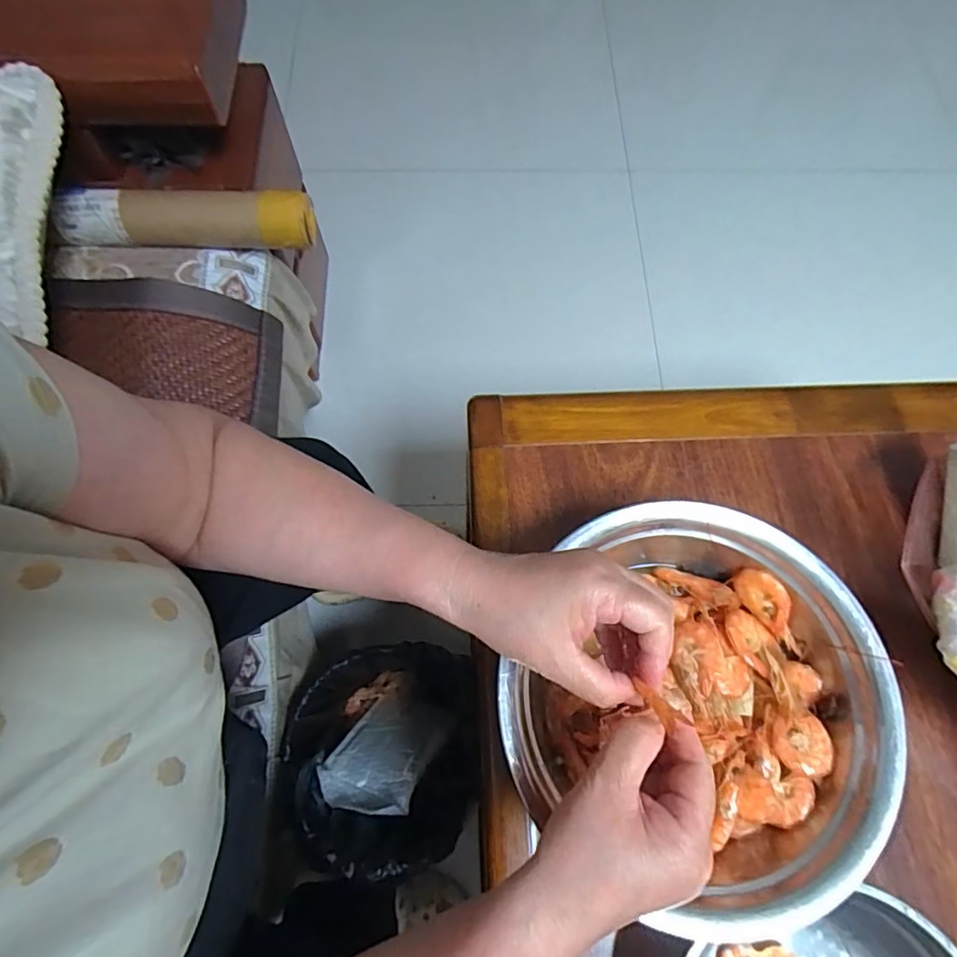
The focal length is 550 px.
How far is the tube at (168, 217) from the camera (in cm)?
64.2
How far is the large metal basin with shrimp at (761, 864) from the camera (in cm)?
39.0
